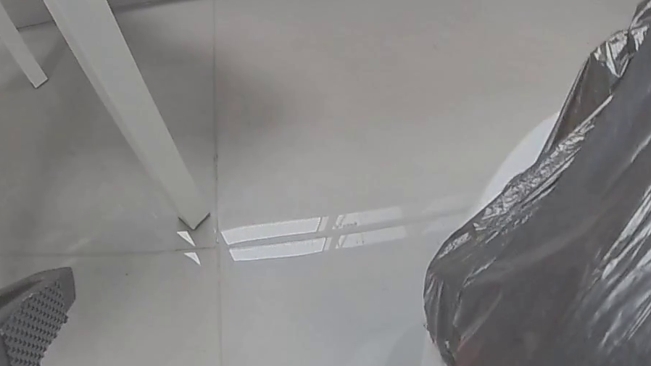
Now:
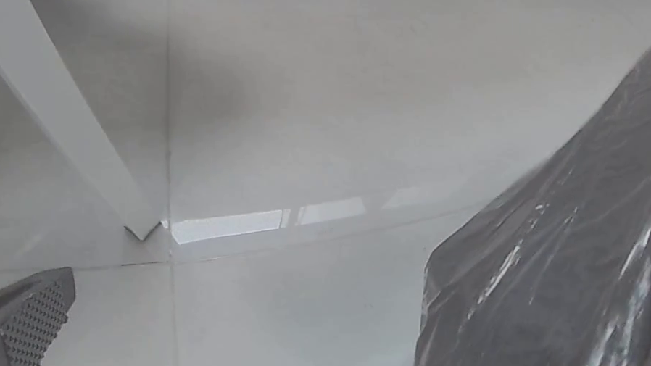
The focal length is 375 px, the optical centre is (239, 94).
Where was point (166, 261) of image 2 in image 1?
[213, 256]
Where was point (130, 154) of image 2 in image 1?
[183, 157]
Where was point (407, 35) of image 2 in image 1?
[431, 51]
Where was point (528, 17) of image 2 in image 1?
[549, 30]
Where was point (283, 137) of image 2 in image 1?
[317, 143]
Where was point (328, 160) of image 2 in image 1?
[355, 163]
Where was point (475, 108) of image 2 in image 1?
[492, 117]
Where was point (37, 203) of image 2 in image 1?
[101, 198]
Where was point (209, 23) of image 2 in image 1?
[251, 43]
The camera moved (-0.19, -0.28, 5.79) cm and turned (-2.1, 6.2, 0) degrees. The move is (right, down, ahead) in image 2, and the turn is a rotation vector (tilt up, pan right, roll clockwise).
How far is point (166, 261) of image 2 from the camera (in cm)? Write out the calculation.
Same point in image 1: (213, 256)
Lens distortion: too large to triangulate
Estimated depth ≈ 29.9 cm
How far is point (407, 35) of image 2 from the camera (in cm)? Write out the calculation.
Same point in image 1: (431, 51)
Lens distortion: too large to triangulate
Estimated depth ≈ 46.6 cm
